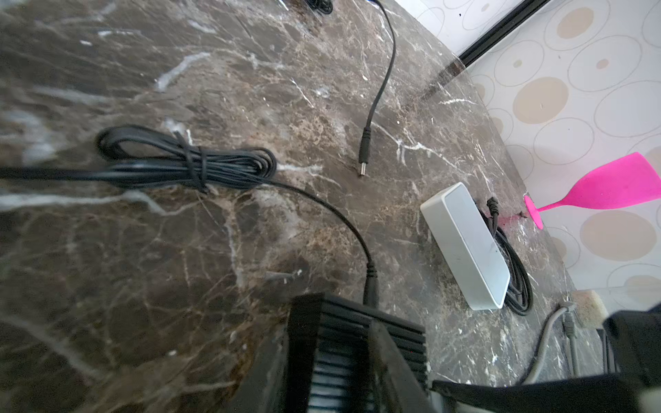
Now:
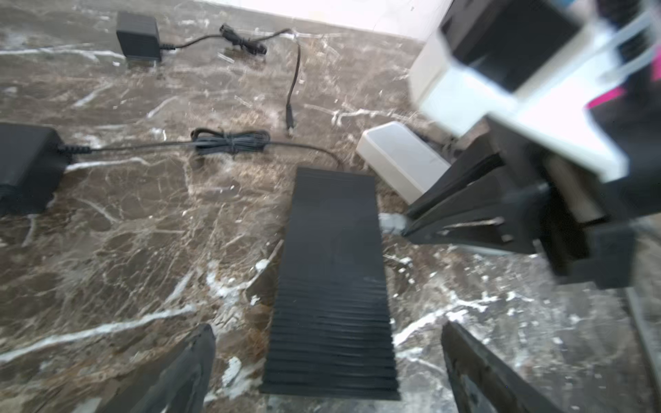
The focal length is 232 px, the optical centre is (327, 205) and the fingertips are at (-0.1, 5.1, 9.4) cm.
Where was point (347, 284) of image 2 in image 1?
out of view
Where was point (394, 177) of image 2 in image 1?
[460, 264]
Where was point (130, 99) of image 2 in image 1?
[120, 34]
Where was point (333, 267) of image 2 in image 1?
out of view
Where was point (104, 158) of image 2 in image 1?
[64, 189]
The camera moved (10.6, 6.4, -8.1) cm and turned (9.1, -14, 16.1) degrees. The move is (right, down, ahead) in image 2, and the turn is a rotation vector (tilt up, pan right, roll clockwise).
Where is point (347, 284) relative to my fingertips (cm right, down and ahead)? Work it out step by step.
Match in image 1: out of view, so can't triangulate
Depth ≈ 14.1 cm
Right of the camera ≈ 1.2 cm
Down from the camera ≈ 4.5 cm
Offset = (right, down, depth) - fingertips = (1.2, 4.5, 14.1) - (-0.1, 5.1, 9.4) = (1.3, -0.6, 4.7) cm
Between the fingers? no
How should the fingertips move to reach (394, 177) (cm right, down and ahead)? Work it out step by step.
Match in image 1: (460, 264)
Lens distortion: small
With the camera's turn undone = (460, 264) rotated by (-9.1, 14, -16.1) degrees = (580, 262)
Parallax in x = 580 - 394 = 186 px
Pixels from centre = 580 - 327 = 253 px
Depth = (focal length × move right - pixels from centre × move ahead) / parallax = (232 × 10.6 - 253 × (-8.1)) / 186 = (2459.2 - (-2049.3)) / 186 = 4508.5 / 186 = 24.2 cm
Right of the camera = (x - centre x) × depth / focal length = (394 - 327) × 24.2 / 232 = 7.0 cm
Down from the camera = (y - centre y) × depth / focal length = (177 - 205) × 24.2 / 232 = -2.9 cm
Offset = (right, down, depth) - fingertips = (7.0, -2.9, 24.2) - (-0.1, 5.1, 9.4) = (7.1, -8.0, 14.8) cm
Between the fingers? no
